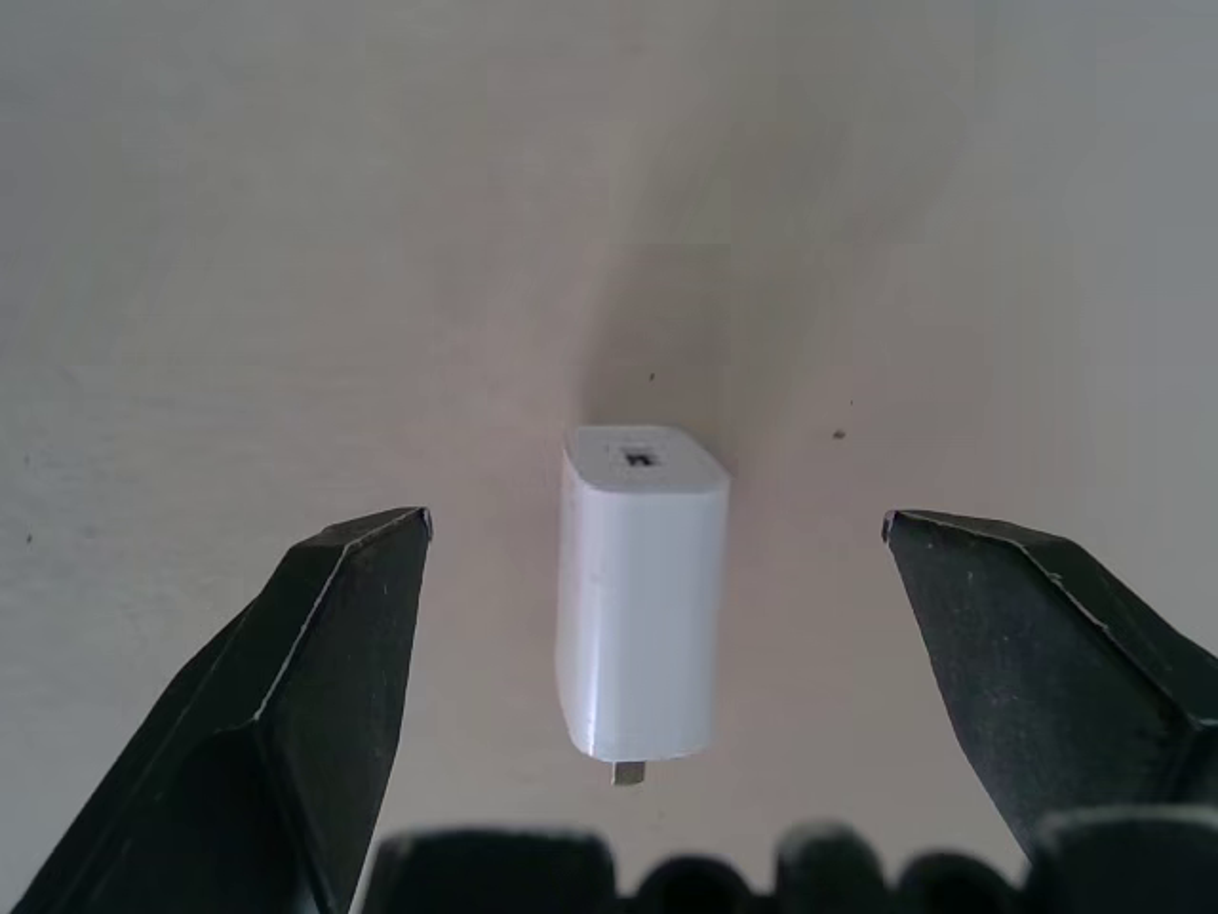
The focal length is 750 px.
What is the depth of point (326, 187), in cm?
12.5
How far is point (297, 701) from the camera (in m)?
0.063
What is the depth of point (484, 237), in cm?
13.2
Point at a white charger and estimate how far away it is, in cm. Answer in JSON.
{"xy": [642, 581], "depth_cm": 11.6}
